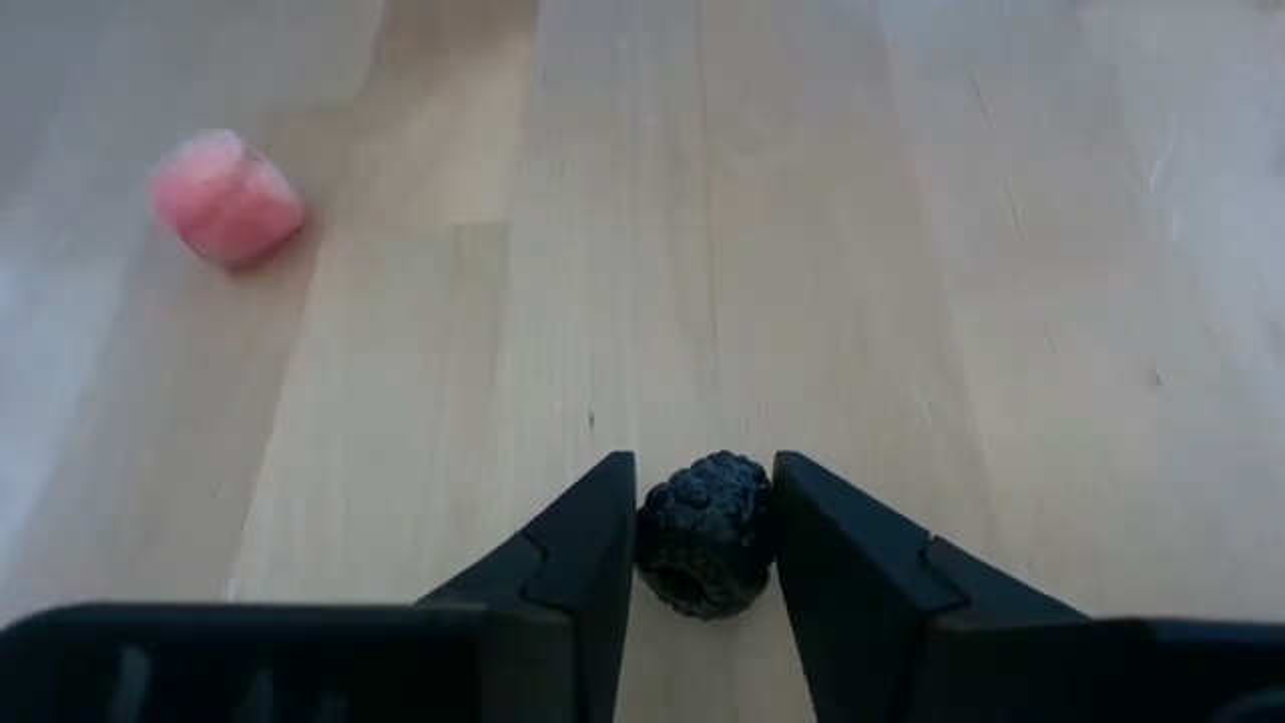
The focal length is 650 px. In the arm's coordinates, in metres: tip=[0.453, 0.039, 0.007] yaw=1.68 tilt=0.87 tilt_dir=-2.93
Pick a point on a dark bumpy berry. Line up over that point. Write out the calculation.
Dark bumpy berry: pixel (703, 531)
Where the gripper would land: (708, 481)
Error right in the image ≈ -0.001 m
Error up in the image ≈ -0.011 m
Image right, in the arm's axes = (cos(yaw), sin(yaw)) = (cos(1.68), sin(1.68)) = (-0.109, 0.994)
Image up, in the arm's axes = (-sin(yaw), cos(yaw)) = (-0.994, -0.109)
Move = error right × image right + error up × image up = -0.001 × (-0.109, 0.994) + (-0.011) × (-0.994, -0.109) = (0.011, 0.000) m
Target = tip + move = (0.453, 0.039) + (0.011, 0.000) = (0.464, 0.039) m
Length of the move = √(0.011² + 0.000²) = 0.011 m
Lined up before the move (within 0.02 m)? 0.011 < 0.02, so yes
